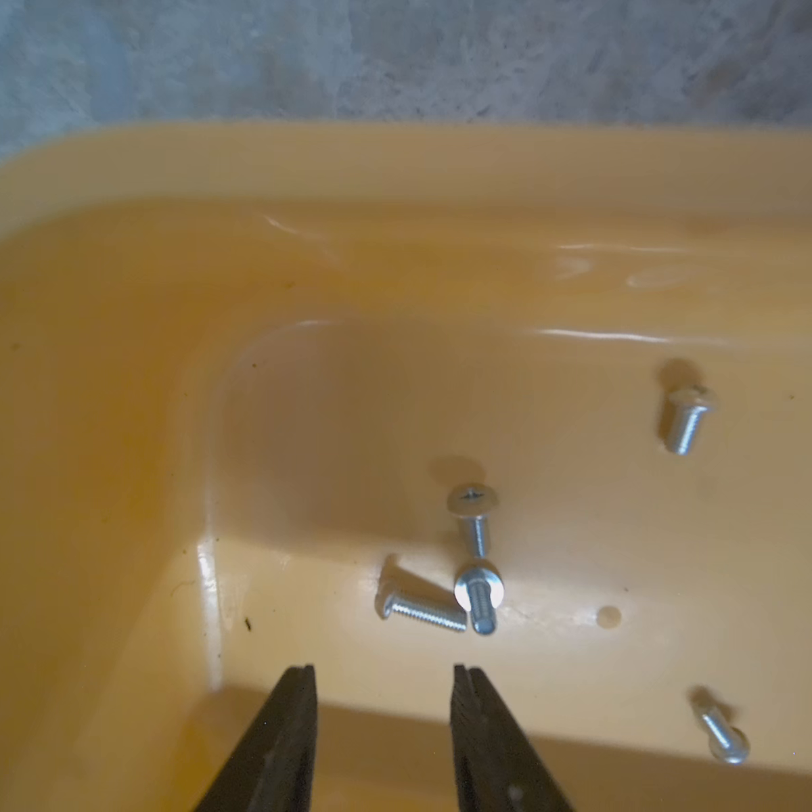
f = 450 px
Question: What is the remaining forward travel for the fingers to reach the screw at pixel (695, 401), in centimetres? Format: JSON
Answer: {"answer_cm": 2.4}

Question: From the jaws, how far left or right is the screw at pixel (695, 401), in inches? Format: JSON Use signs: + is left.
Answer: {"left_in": -2.5}

